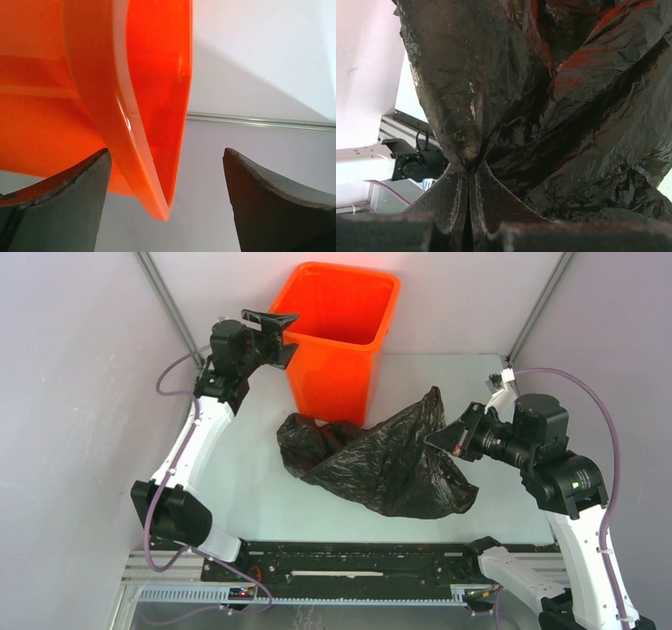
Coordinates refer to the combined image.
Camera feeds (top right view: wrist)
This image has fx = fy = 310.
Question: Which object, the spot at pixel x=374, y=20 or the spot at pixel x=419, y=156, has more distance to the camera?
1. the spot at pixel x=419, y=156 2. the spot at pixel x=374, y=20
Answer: 2

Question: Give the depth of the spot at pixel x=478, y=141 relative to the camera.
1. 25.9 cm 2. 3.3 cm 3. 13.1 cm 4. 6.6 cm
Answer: 3

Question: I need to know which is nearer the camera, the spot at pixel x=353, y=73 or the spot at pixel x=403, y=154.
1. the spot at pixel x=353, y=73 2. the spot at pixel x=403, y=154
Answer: 2

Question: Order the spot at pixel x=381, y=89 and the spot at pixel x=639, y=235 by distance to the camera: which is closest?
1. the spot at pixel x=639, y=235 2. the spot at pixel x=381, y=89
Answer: 1

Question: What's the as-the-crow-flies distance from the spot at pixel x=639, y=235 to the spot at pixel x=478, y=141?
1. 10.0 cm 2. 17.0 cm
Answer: 1

